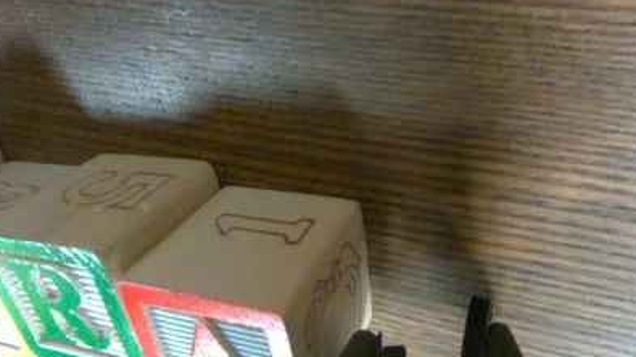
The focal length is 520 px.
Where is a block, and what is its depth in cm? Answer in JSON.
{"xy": [245, 293], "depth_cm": 7.8}
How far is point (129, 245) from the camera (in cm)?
8.6
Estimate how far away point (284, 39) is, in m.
0.09
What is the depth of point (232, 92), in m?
0.10
